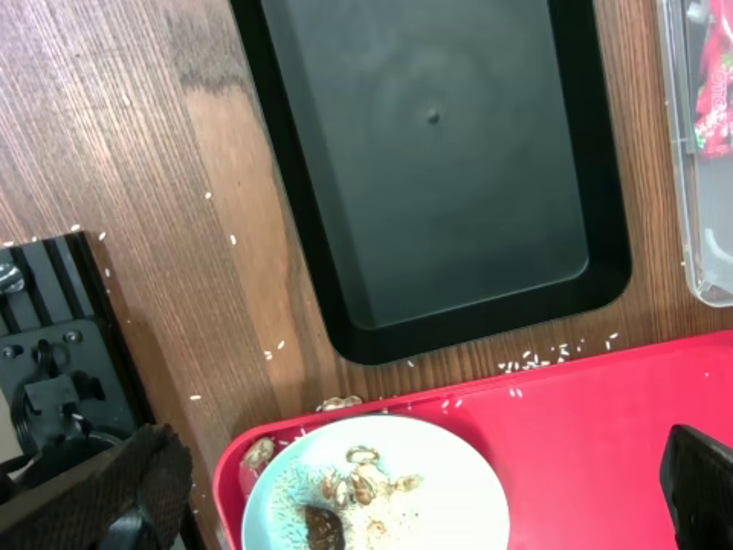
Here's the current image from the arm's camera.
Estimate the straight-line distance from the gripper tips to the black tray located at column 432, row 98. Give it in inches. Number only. 10.1
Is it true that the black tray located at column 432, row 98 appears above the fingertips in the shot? yes
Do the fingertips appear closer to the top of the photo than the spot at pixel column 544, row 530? yes
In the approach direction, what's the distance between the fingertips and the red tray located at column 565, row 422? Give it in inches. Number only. 8.1
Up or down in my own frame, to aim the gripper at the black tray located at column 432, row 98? up
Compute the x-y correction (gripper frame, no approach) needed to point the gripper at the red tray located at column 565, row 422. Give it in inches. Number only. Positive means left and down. [-4.0, 7.2]
